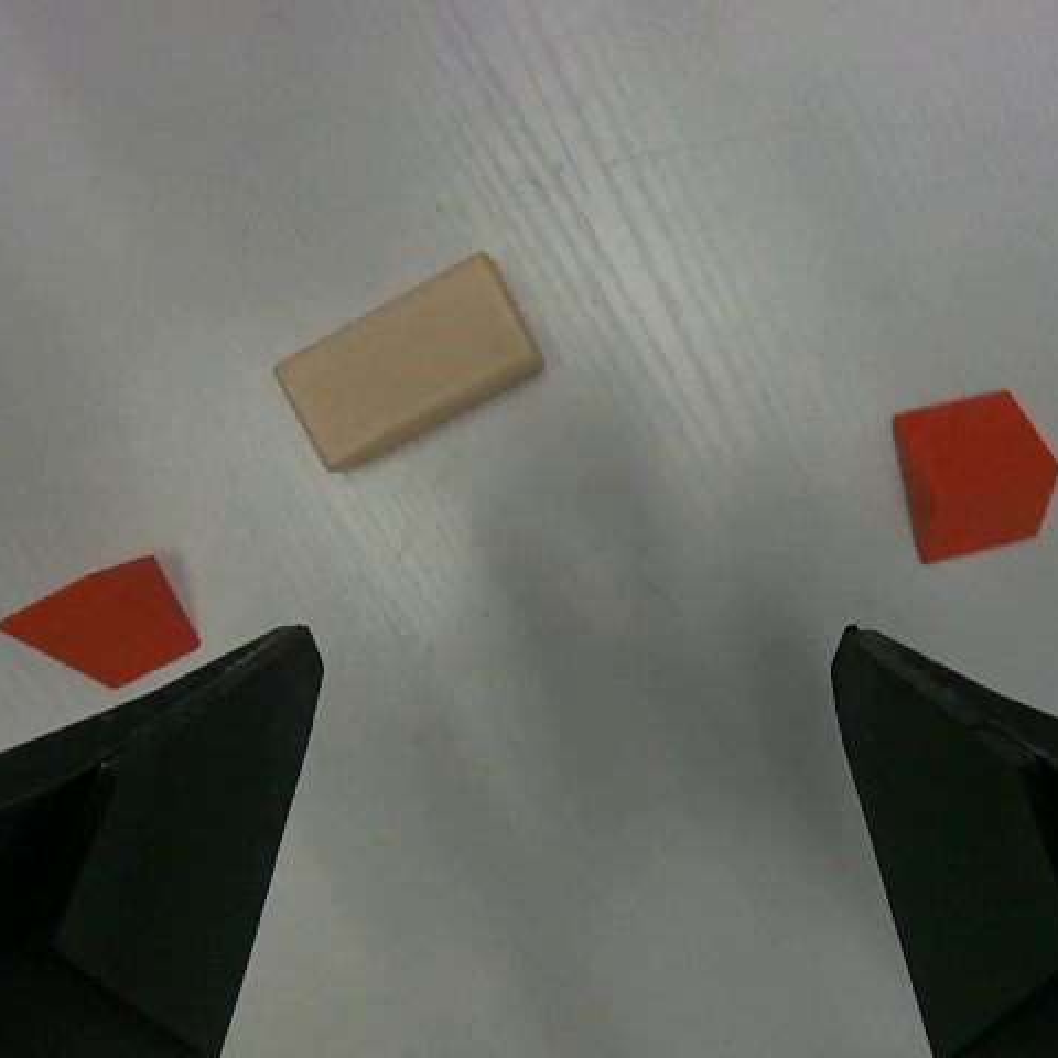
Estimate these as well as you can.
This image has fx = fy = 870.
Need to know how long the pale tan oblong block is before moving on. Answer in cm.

About 5.9 cm.

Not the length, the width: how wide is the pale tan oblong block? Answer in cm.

About 3.0 cm.

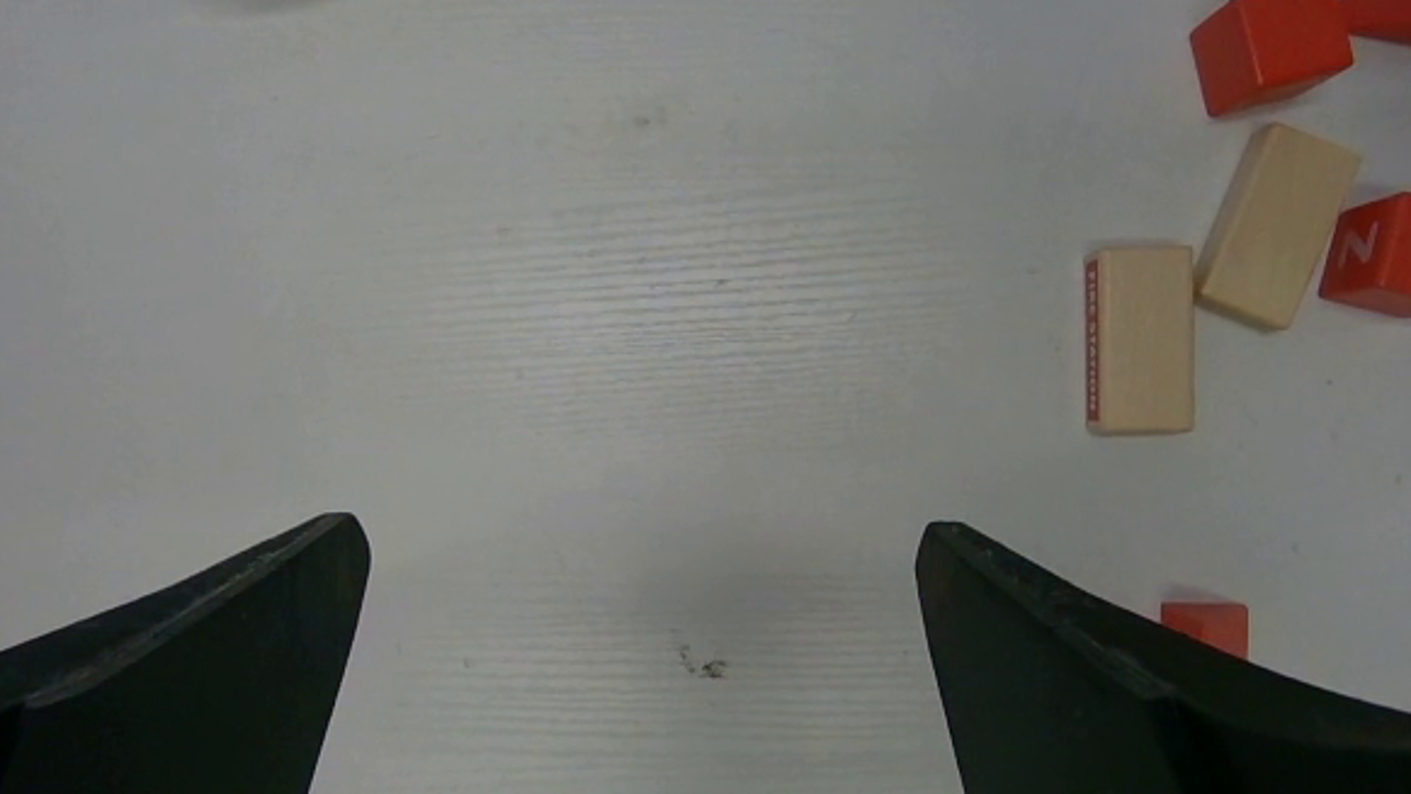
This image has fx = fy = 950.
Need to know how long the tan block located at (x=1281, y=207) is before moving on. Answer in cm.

About 6.0 cm.

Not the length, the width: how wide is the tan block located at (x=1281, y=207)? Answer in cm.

About 3.3 cm.

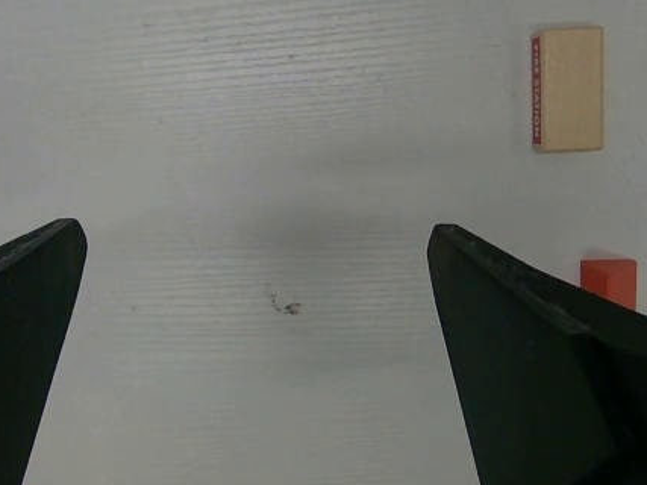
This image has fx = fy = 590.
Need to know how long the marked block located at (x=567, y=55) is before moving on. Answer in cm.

About 5.8 cm.

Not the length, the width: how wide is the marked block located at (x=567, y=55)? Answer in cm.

About 3.2 cm.

